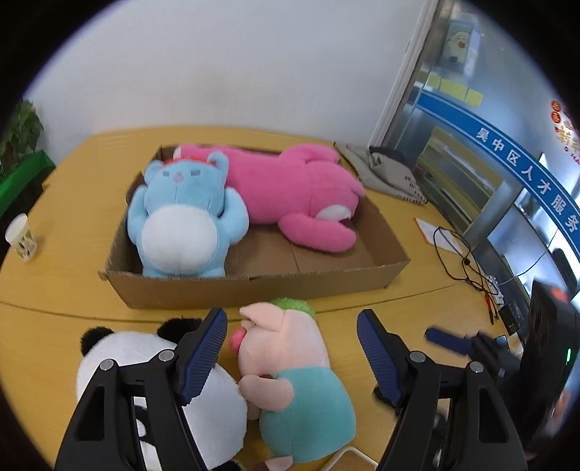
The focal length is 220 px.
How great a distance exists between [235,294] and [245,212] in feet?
0.398

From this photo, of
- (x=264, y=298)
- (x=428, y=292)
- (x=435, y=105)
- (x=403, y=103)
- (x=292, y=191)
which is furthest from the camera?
(x=403, y=103)

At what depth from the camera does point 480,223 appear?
596 mm

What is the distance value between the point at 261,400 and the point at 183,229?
0.199 meters

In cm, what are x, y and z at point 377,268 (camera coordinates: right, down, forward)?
(12.8, 2.8, 31.0)

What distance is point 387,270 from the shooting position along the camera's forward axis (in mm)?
331

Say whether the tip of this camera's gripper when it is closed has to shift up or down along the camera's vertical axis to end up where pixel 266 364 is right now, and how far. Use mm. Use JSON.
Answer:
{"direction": "down", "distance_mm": 65}

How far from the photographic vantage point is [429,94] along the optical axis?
688 mm

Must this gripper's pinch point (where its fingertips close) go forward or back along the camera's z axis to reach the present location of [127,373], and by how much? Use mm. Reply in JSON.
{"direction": "back", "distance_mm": 69}

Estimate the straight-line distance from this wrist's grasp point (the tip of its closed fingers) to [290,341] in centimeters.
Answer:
8.2

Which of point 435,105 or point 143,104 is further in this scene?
point 435,105

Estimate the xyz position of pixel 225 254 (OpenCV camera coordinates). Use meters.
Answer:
(-0.087, 0.006, 0.287)

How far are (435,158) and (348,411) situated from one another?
999 millimetres

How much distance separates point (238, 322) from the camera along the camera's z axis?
284mm

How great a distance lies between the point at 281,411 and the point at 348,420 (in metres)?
0.063

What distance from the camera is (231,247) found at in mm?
355

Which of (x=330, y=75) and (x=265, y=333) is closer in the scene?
(x=265, y=333)

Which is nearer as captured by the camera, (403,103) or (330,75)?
(330,75)

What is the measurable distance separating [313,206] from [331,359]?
0.252 meters

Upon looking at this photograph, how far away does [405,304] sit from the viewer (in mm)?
382

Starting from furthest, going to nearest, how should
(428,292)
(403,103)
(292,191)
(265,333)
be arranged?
(403,103)
(428,292)
(292,191)
(265,333)

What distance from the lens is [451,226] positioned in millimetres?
710

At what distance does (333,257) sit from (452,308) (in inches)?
12.76

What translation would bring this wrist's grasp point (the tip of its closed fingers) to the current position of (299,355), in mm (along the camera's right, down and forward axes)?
(8, 61, 55)

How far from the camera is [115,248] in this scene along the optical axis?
0.215m

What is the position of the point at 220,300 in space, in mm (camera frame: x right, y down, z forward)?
(-92, 66, 273)

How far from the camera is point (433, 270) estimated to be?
47.9 centimetres
